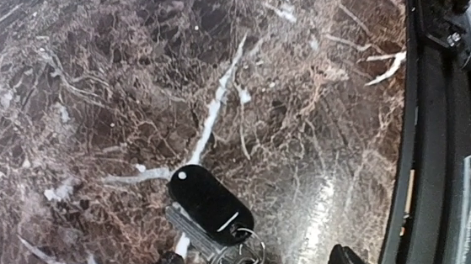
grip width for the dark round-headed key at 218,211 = 22 millimeters
